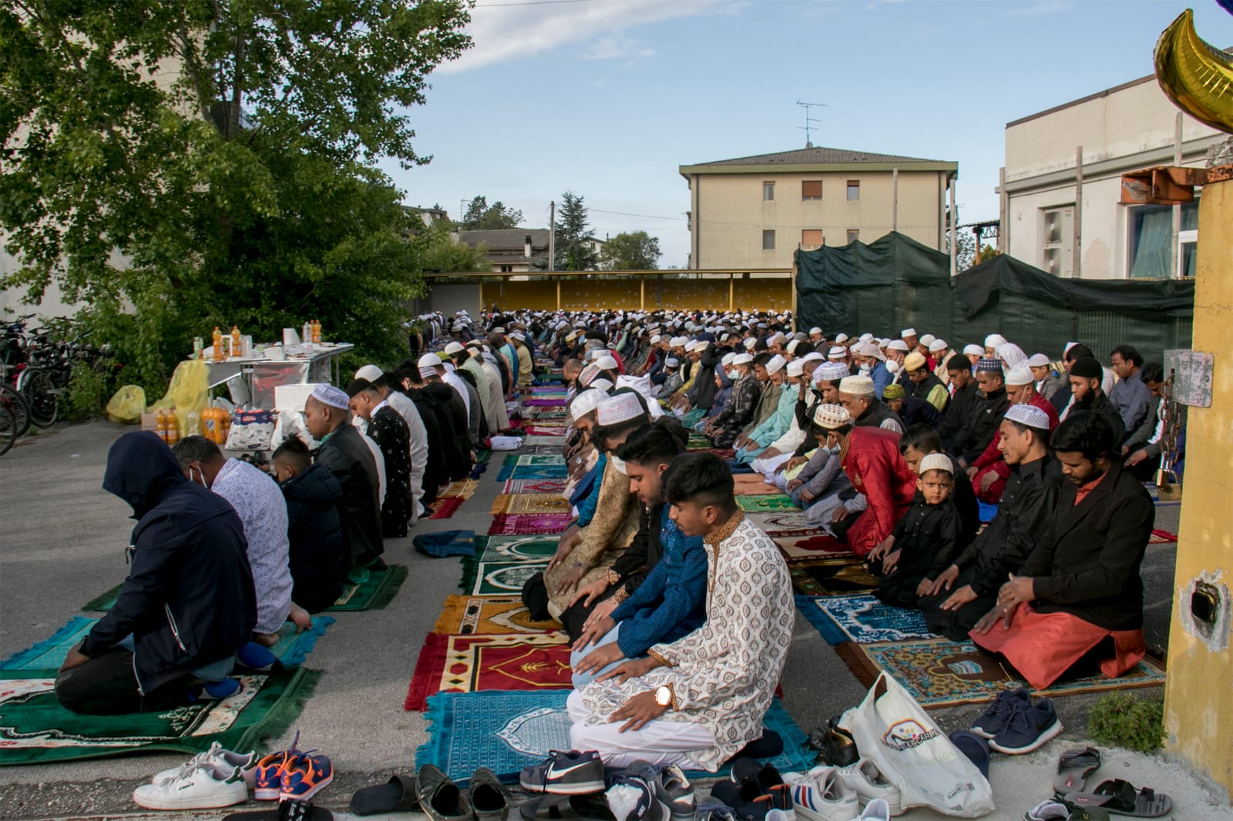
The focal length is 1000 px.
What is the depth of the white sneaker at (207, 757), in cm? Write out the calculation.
Edges: (152, 778), (250, 774)
Real span parallel to the image plane ≈ 33.3 cm
Span in the image = √((250 − 152)² + (778 − 774)²) = 98 px
Distance from the camera = focal length × real span ÷ span in the image = 1000 × 33.3 ÷ 98 = 339.8 cm
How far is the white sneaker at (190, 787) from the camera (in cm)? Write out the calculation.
Edges: (133, 793), (247, 790)
Real span parallel to the image plane ≈ 37.2 cm
Span in the image = √((247 − 133)² + (793 − 790)²) = 114 px
Distance from the camera = focal length × real span ÷ span in the image = 1000 × 37.2 ÷ 114 = 326.3 cm
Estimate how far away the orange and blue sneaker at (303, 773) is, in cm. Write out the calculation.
Edges: (281, 775), (333, 775)
Real span parallel to the image plane ≈ 17.4 cm
Span in the image = 333 − 281 = 52 px
Distance from the camera = focal length × real span ÷ span in the image = 1000 × 17.4 ÷ 52 = 334.6 cm
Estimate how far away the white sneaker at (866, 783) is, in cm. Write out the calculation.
Edges: (850, 765), (897, 815)
Real span parallel to the image plane ≈ 22.4 cm
Span in the image = √((897 − 850)² + (815 − 765)²) = 69 px
Distance from the camera = focal length × real span ÷ span in the image = 1000 × 22.4 ÷ 69 = 324.6 cm
